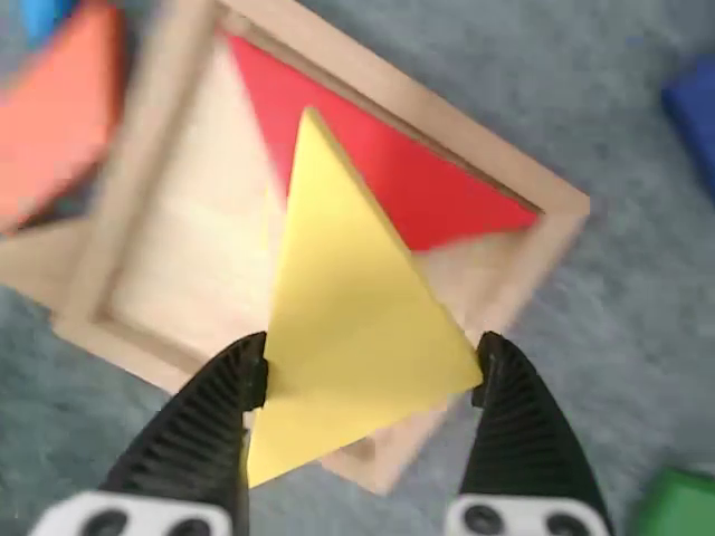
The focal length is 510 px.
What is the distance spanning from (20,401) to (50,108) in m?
0.111

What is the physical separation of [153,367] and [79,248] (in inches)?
1.89

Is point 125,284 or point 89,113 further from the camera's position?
point 125,284

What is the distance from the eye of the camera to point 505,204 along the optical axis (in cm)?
15.2

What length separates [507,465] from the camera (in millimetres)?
84

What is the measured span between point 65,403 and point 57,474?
3.2 cm

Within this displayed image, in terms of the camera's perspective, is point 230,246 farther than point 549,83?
Yes

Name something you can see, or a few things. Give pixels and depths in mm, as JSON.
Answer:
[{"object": "red triangle", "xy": [425, 183], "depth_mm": 152}, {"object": "yellow triangle", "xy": [345, 324], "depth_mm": 113}, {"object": "square wooden tray", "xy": [146, 168], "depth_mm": 154}]

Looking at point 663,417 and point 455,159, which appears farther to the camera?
point 663,417

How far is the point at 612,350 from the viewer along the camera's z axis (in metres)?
0.176

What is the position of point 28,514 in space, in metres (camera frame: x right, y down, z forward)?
(-0.130, 0.101, 0.203)

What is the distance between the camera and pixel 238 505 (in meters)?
0.079

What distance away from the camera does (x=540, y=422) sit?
0.093m

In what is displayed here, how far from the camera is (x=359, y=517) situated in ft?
0.665

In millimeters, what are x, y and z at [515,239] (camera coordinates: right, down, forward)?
(52, -7, 161)

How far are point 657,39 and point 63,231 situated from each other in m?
0.191

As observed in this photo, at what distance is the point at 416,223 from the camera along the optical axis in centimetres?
15.6

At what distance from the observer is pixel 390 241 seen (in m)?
0.106
